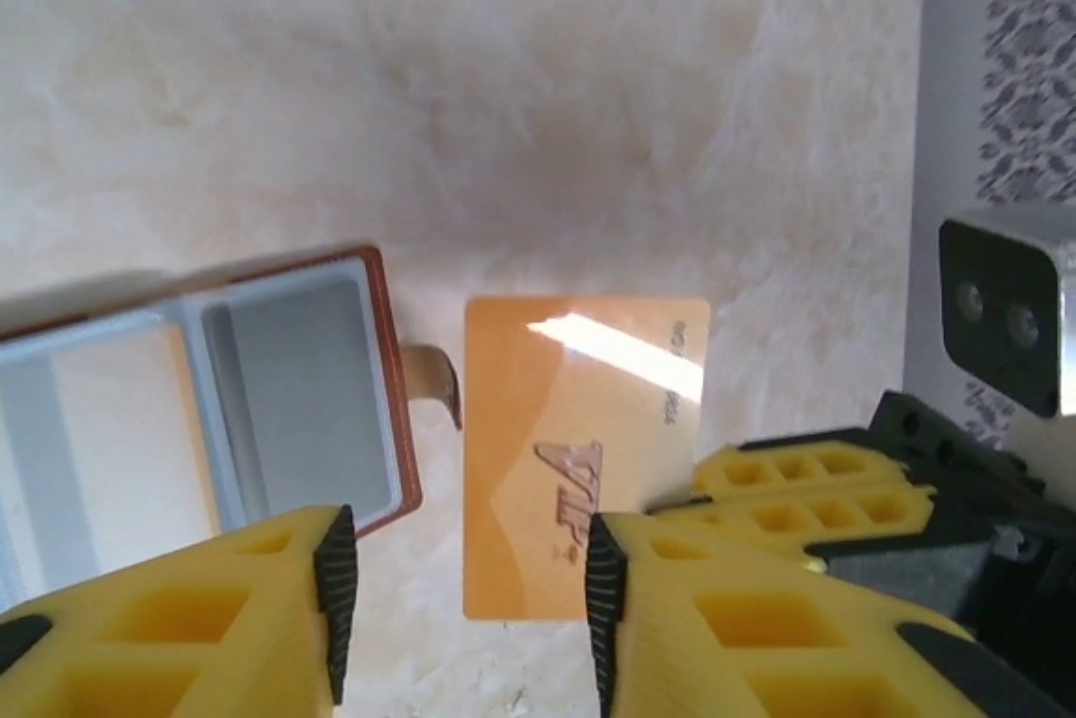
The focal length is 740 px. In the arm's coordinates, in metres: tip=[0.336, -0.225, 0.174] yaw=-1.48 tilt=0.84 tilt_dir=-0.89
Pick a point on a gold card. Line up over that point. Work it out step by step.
Gold card: at (584, 448)
Spot straight below the gripper: (111, 387)
Gap right in the image ≈ 0.070 m
Gap up in the image ≈ -0.007 m
Image right, in the arm's axes = (cos(yaw), sin(yaw)) = (cos(-1.48), sin(-1.48)) = (0.091, -0.996)
Image up, in the arm's axes = (-sin(yaw), cos(yaw)) = (0.996, 0.091)
Move = gap right · image right + gap up · image up = 0.070 · (0.091, -0.996) + (-0.007) · (0.996, 0.091) = (-0.001, -0.070) m
New position = tip + move = (0.336, -0.225) + (-0.001, -0.070) = (0.335, -0.295) m
Length of the move = √((-0.001)² + (-0.070)²) = 0.070 m
Lined up to begin with (within 0.02 m)? 0.070 ≥ 0.02, so no
